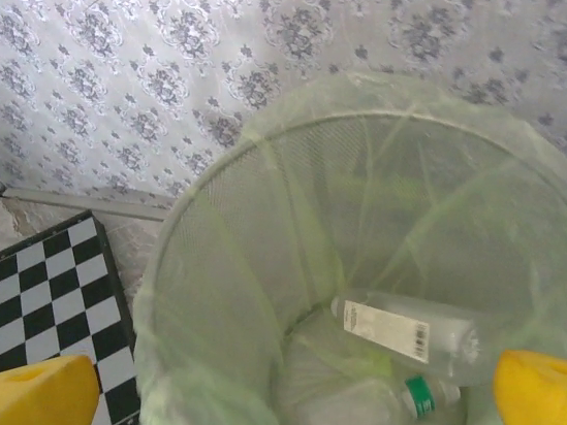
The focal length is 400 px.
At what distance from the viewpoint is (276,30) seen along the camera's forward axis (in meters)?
0.383

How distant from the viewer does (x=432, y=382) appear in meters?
0.406

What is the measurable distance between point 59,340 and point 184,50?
0.382 metres

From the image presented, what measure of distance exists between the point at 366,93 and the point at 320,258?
0.191m

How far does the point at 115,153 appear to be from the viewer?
2.000ft

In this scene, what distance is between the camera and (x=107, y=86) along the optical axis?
0.503m

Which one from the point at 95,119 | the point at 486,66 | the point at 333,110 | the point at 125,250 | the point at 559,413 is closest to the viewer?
the point at 559,413

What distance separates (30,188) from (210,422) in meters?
0.752

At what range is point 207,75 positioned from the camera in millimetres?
447

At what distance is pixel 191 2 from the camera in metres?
0.385

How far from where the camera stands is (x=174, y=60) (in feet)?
1.457

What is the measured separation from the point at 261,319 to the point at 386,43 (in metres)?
0.285

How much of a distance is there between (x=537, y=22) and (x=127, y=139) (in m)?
0.499

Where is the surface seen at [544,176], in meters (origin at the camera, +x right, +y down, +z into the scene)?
(0.159, -0.022, 0.240)

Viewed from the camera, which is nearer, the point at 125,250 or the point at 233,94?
the point at 233,94

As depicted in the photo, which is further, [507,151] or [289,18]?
[289,18]

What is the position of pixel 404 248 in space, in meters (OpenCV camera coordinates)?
(0.118, 0.035, 0.392)

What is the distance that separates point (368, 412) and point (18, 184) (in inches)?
29.33

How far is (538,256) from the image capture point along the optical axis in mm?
254

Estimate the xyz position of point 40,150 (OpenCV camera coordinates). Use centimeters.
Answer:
(-39.4, -10.1, 66.0)

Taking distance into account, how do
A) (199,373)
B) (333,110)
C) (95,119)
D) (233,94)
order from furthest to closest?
1. (95,119)
2. (233,94)
3. (333,110)
4. (199,373)

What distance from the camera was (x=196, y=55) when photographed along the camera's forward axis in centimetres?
43.1

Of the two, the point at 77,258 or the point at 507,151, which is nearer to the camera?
the point at 507,151
